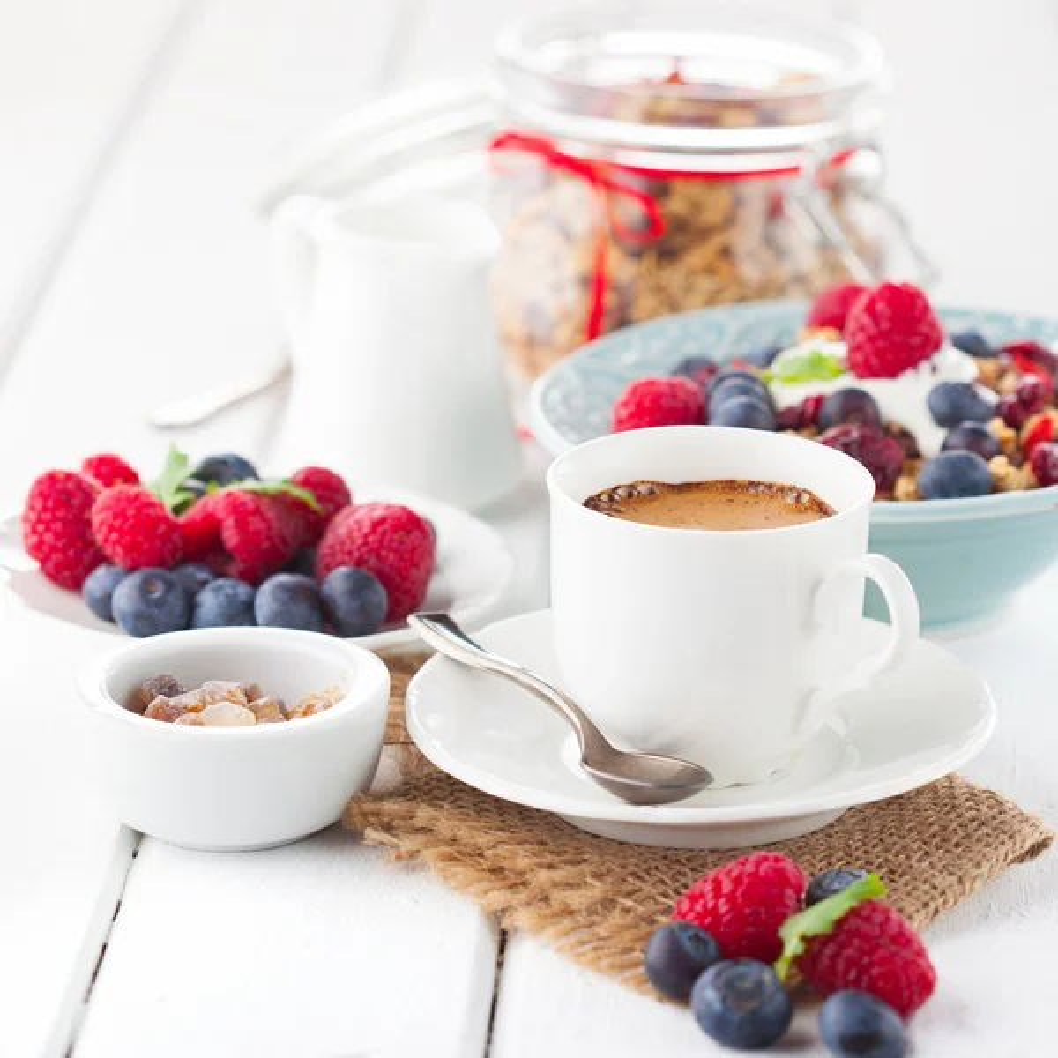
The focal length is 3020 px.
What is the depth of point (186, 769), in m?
0.619
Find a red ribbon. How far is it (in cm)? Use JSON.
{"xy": [612, 193], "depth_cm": 88.2}
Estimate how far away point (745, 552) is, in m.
0.609
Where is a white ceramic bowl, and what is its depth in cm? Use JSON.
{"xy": [235, 759], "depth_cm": 61.7}
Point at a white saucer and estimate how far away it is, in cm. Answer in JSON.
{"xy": [734, 817], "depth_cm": 60.6}
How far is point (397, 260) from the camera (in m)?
0.816
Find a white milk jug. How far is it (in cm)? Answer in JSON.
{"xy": [395, 346], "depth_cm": 82.4}
